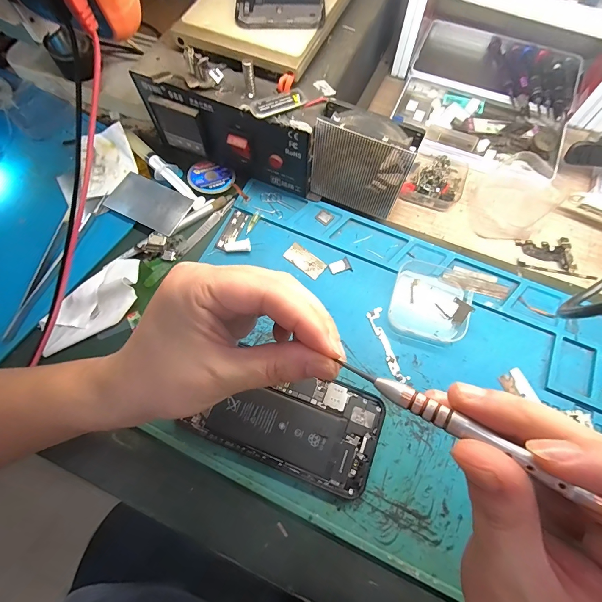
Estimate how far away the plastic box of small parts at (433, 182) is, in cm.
33.1
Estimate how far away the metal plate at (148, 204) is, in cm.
31.9
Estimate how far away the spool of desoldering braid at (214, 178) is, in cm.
32.6
